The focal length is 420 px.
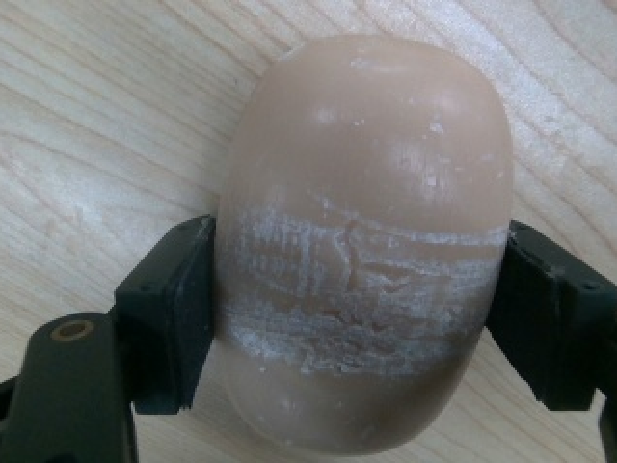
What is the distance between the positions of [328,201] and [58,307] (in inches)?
3.26

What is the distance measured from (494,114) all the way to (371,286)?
0.118 feet

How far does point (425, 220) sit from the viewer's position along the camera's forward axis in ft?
0.219

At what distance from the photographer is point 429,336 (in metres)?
0.072

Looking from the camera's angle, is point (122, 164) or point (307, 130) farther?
point (122, 164)

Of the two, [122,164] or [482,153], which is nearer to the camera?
[482,153]

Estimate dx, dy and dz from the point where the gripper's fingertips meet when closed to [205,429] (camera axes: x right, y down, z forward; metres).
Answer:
(-0.043, 0.048, 0.008)

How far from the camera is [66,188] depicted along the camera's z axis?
9.8 cm

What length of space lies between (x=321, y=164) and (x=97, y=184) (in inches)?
2.34

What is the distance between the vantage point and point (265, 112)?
0.234 feet

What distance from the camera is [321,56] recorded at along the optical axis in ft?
0.226

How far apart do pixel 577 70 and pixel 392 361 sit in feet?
0.236

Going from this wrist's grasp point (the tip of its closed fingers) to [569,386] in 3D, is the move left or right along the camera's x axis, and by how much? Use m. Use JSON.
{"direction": "right", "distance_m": 0.032}

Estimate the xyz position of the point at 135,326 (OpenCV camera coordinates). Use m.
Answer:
(-0.027, 0.015, 0.067)

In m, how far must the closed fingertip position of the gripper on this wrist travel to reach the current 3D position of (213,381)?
0.051

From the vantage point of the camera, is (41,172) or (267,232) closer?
(267,232)

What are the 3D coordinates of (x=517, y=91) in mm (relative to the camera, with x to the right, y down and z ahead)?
(45, -30, 88)

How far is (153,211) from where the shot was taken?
0.099 meters

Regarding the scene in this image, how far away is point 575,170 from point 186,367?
9.2cm

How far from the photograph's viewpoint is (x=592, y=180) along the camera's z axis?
0.093 m

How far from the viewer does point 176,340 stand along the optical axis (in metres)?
0.067

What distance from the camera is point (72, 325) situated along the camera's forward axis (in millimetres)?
67

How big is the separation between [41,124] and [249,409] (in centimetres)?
7.6

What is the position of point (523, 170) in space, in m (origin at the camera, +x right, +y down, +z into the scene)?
(0.049, -0.014, 0.093)

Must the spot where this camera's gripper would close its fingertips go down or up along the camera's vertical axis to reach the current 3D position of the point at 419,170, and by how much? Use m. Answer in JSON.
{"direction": "up", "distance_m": 0.018}
